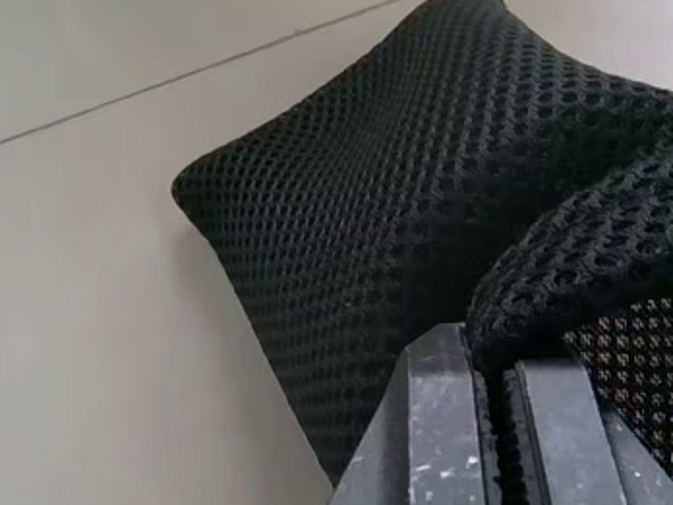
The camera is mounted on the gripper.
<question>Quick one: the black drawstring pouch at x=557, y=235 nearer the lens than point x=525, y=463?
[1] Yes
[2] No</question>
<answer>2</answer>
